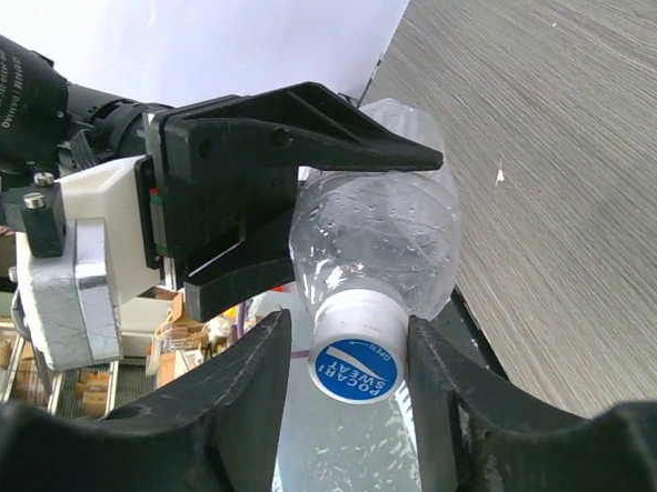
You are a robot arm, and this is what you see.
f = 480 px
Prompt: The cap at (361,321) stays where it is. Does the wider bottle need to move up or down in the image to get there? Return JSON.
Response: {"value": "down"}

Prompt: Is the wider bottle too wide for gripper fingers that max out at 2.4 cm? Return JSON.
Response: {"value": true}

